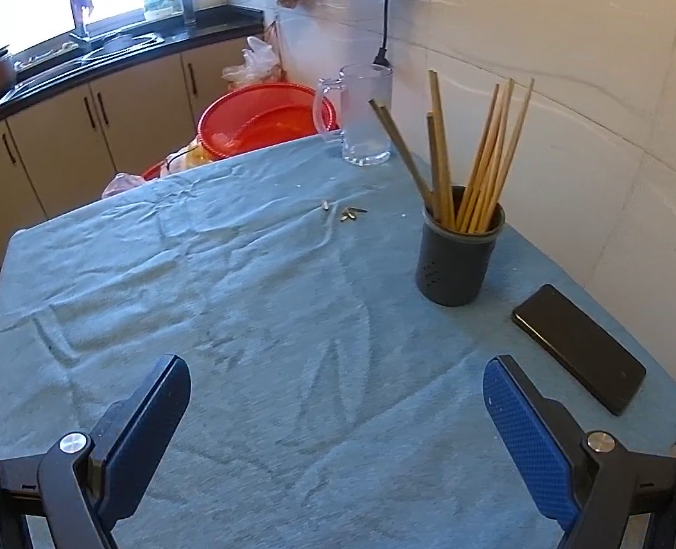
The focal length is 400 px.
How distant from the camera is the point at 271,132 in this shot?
3.342ft

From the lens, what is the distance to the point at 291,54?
1.183 meters

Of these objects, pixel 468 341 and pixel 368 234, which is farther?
pixel 368 234

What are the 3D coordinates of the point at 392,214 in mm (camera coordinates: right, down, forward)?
(73, -80, 522)

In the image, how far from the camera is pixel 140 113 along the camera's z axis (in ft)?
4.234

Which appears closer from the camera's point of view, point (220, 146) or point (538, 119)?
point (538, 119)

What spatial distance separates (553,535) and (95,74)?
5.431 feet

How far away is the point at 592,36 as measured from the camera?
0.361 m

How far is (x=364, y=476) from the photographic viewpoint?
28.4 centimetres

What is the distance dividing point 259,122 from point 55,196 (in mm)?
986

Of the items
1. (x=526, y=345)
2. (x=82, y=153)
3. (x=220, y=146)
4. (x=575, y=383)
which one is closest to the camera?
(x=575, y=383)

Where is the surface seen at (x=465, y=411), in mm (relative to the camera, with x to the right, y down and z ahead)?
(111, 121, 321)

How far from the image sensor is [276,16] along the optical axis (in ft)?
3.829

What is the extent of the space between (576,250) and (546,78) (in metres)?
0.267

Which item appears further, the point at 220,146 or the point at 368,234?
the point at 220,146

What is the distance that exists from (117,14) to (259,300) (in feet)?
6.280

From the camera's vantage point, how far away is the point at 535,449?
82 millimetres

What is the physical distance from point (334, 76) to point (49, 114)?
1073mm

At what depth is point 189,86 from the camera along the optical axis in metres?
1.326

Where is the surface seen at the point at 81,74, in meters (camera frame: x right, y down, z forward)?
(-0.939, -0.713, 1.077)

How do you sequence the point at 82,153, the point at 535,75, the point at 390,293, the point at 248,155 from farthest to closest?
the point at 82,153
the point at 248,155
the point at 535,75
the point at 390,293

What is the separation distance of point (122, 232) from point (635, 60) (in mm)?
724

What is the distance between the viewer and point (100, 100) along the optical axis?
1172 millimetres
